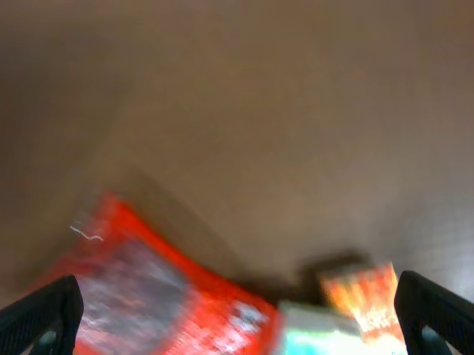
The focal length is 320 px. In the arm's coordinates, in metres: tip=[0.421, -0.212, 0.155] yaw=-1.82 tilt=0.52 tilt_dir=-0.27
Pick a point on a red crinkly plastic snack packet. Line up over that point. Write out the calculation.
Red crinkly plastic snack packet: at (164, 309)
Spot straight below the gripper: (238, 234)
Gap right in the picture ~ -0.057 m
Gap up in the picture ~ -0.059 m
Picture right, in the arm's axes = (cos(yaw), sin(yaw)) = (cos(-1.82), sin(-1.82)) = (-0.247, -0.969)
Picture up, in the arm's axes = (-sin(yaw), cos(yaw)) = (0.969, -0.247)
Move = gap right * picture right + gap up * picture up = -0.057 * (-0.247, -0.969) + (-0.059) * (0.969, -0.247) = (-0.043, 0.070) m
New position = tip + move = (0.421, -0.212) + (-0.043, 0.070) = (0.378, -0.142) m
Distance to move = sqrt((-0.043)**2 + 0.070**2) = 0.082 m
Already lined up (within 0.02 m)? 0.082 >= 0.02, so no
